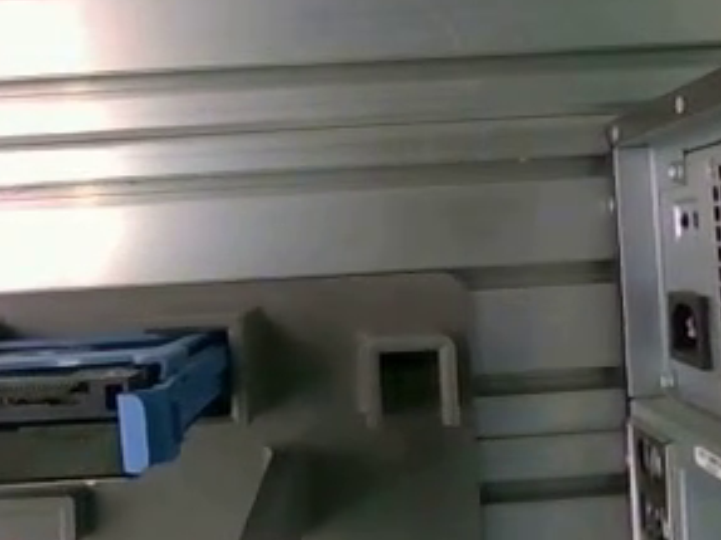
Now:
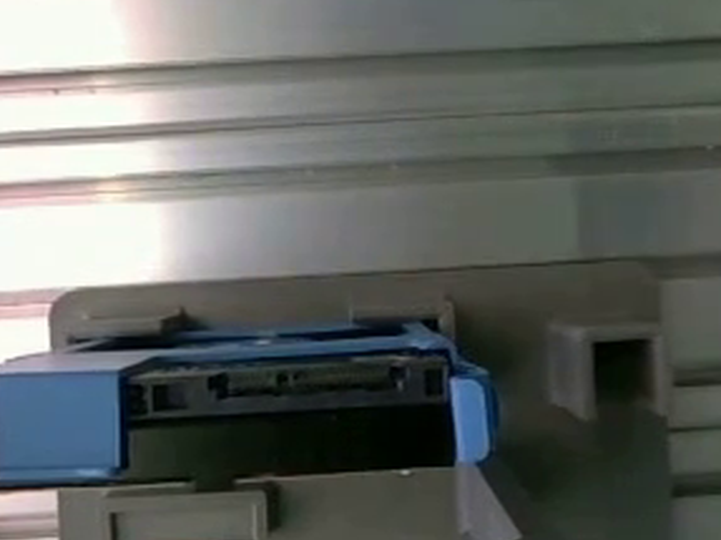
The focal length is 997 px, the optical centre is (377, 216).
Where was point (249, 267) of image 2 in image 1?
[70, 277]
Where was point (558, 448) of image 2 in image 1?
[368, 455]
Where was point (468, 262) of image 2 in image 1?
[283, 273]
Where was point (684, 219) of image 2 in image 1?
[497, 231]
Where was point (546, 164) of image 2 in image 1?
[360, 177]
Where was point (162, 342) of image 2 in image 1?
out of view
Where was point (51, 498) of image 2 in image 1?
out of view
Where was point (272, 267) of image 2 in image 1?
[91, 278]
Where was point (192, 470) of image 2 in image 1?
out of view
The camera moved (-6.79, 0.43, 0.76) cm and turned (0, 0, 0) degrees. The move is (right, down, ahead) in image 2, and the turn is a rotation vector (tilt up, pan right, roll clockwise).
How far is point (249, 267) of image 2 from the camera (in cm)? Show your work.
In image 1: (70, 277)
Lens distortion: small
Corrected for the turn = (70, 277) rotated by (0, 0, 0) degrees = (70, 277)
Shift in x = 70 - 249 = -179 px
Pixels from centre = 70 - 377 = -307 px
Depth = (focal length × move right - pixels from centre × move ahead) / shift = (997 × (-6.79) - (-307) × 0.76) / (-179) = (-6769.63 - (-233.32)) / (-179) = -6536.31 / (-179) = 36.5 cm
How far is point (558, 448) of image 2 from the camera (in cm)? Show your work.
In image 1: (368, 455)
Lens distortion: small
Corrected for the turn = (368, 455) rotated by (0, 0, 0) degrees = (368, 455)
Shift in x = 368 - 558 = -190 px
Pixels from centre = 368 - 377 = -9 px
Depth = (focal length × move right - pixels from centre × move ahead) / shift = (997 × (-6.79) - (-9) × 0.76) / (-190) = (-6769.63 - (-6.84)) / (-190) = -6762.79 / (-190) = 35.6 cm
